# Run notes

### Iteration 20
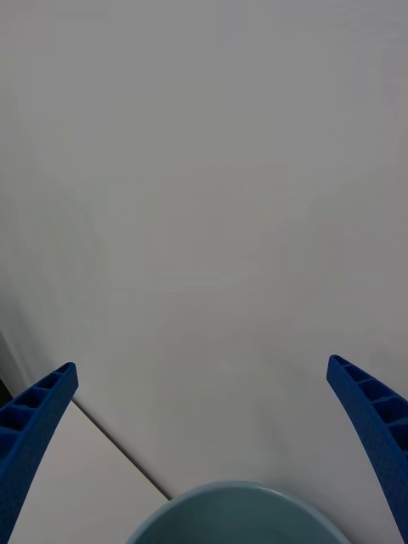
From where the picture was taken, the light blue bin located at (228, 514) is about 25.3 cm away.

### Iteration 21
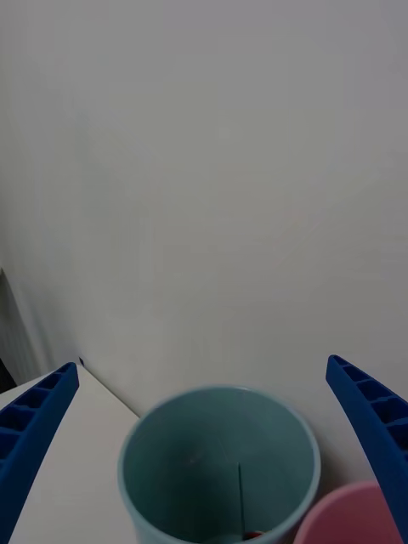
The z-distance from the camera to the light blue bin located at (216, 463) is 37.4 cm.

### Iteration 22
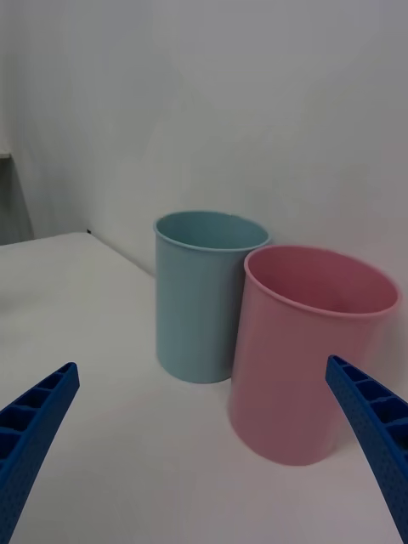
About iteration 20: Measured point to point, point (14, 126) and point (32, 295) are 34.6 cm apart.
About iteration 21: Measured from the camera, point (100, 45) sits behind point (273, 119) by 15.5 cm.
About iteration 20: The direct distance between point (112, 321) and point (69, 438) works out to 33.8 cm.
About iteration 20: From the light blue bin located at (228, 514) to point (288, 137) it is 26.8 cm.
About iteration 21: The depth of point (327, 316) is 28.2 cm.
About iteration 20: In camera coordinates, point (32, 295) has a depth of 65.1 cm.
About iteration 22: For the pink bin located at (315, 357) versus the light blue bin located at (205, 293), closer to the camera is the pink bin.
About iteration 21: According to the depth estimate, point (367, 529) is 23.9 cm from the camera.
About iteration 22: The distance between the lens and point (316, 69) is 40.3 cm.
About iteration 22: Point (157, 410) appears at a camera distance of 45.2 cm.
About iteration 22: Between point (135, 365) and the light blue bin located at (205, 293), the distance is 18.8 cm.
